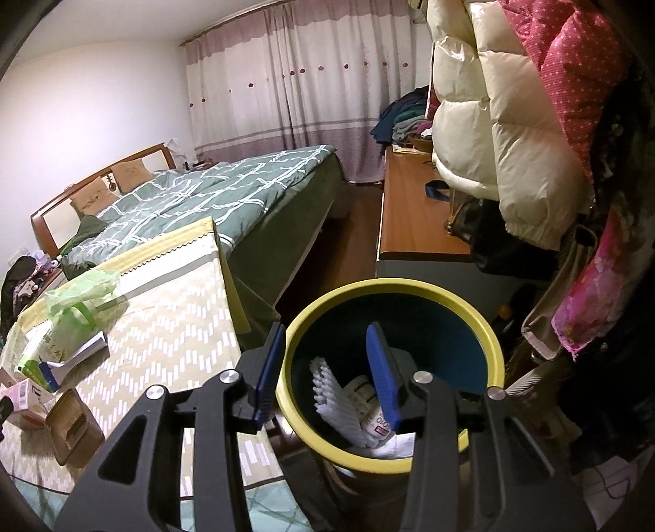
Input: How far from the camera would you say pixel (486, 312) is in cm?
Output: 59
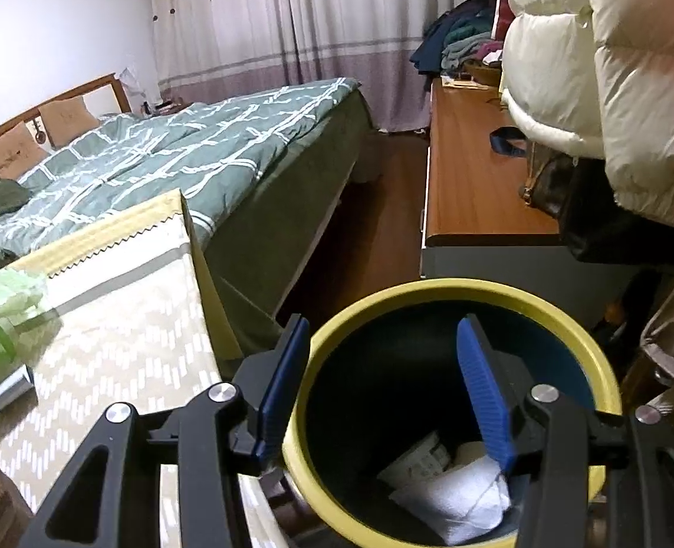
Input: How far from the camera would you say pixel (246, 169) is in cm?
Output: 96
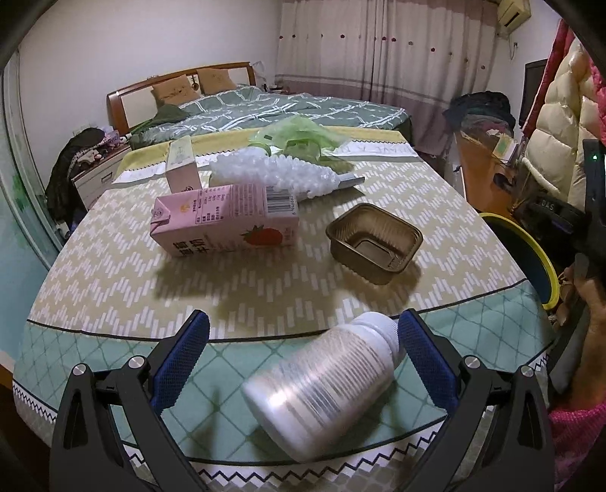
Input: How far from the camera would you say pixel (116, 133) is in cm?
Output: 139
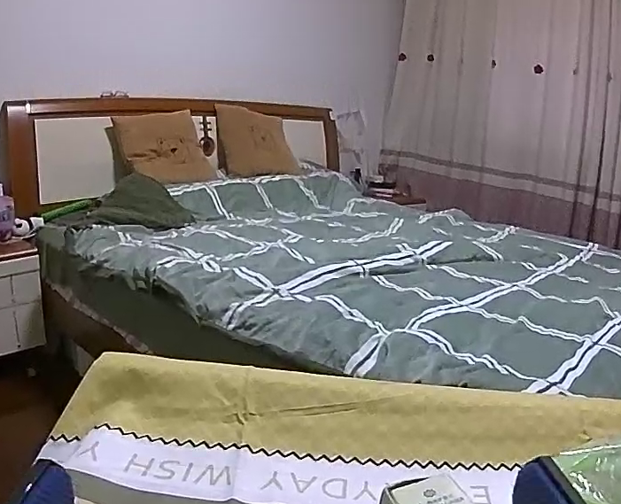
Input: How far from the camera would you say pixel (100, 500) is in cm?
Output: 27
